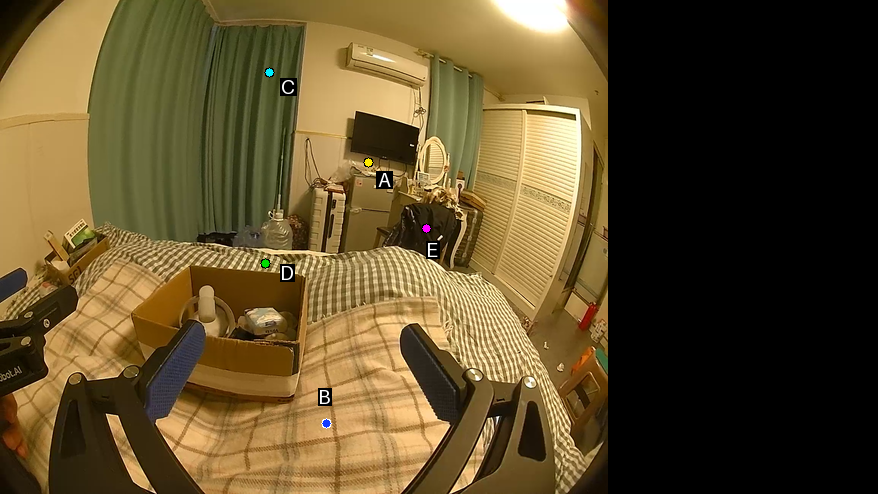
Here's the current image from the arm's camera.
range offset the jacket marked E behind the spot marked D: 0.7 m
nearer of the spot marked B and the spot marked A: the spot marked B
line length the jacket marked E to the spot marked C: 2.1 m
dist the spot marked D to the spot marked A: 2.0 m
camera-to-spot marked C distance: 1.8 m
